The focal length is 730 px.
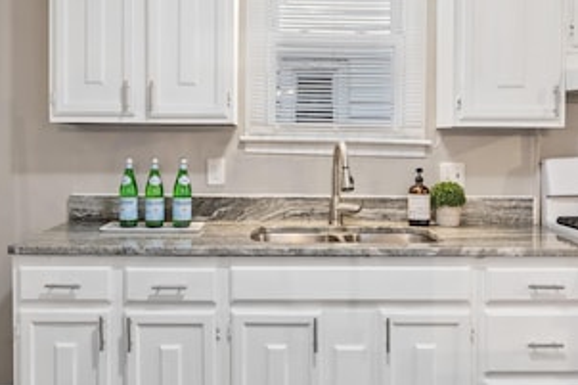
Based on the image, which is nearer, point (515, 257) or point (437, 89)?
point (515, 257)

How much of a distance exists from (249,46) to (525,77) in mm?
1194

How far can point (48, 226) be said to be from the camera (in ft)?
11.1

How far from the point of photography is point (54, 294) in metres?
2.65

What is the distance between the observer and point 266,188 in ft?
11.0

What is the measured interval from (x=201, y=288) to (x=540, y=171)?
1.64m

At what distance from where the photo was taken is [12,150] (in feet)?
11.0

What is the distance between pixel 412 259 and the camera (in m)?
2.65

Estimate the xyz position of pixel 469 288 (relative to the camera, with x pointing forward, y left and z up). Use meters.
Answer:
(2.68, -0.65, -0.34)

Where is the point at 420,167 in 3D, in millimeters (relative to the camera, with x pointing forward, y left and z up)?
(3321, -592, 115)

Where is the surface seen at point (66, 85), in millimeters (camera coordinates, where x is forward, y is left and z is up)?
(2988, 916, 442)

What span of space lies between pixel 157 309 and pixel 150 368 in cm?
21

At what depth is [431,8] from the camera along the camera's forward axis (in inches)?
128

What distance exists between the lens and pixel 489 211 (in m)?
3.31

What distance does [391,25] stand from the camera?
3272mm

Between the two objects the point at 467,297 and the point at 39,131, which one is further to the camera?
the point at 39,131

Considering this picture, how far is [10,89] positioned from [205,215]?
1.08 metres

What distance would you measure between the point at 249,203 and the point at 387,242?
69 cm

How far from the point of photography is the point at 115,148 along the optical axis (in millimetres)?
3339

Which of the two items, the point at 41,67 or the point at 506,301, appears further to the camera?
the point at 41,67

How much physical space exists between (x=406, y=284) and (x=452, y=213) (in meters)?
0.65
